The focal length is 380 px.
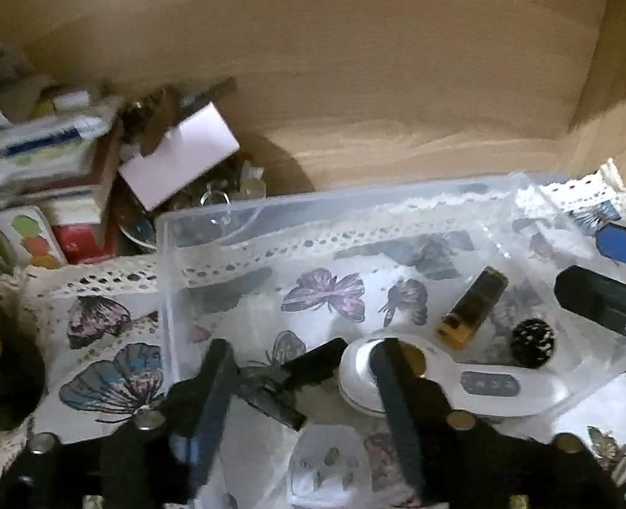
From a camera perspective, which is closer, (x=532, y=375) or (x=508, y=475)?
(x=508, y=475)

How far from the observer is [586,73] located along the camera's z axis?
0.334 metres

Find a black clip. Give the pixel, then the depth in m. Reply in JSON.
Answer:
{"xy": [315, 363], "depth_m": 0.203}

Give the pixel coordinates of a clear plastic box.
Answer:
[245, 220]

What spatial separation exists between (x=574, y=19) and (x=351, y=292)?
39.1 centimetres

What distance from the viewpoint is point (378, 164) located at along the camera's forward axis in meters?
0.357

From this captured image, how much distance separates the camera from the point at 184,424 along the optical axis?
0.255 feet

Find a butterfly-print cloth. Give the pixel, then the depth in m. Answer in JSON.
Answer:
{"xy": [104, 330], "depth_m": 0.201}

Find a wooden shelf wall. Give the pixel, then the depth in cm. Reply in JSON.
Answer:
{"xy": [368, 61], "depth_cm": 27.9}

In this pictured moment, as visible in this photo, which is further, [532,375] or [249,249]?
[249,249]

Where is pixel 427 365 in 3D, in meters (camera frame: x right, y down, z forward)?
(0.057, 0.055, 0.175)

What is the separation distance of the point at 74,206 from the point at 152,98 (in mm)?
100

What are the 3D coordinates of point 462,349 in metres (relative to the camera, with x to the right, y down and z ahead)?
(0.095, 0.060, 0.220)

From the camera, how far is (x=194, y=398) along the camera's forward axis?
8.8cm

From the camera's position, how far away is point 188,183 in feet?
0.769

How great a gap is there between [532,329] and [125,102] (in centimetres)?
32.3

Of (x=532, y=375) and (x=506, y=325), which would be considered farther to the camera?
(x=506, y=325)

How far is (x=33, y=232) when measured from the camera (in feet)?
0.541

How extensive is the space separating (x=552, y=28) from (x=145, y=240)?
1.423 feet

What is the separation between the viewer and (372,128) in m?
0.327

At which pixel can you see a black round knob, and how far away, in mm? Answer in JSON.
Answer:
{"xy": [534, 342], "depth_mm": 203}

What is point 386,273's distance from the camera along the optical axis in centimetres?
26.9

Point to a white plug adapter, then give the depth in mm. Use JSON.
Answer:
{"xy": [331, 471], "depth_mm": 145}
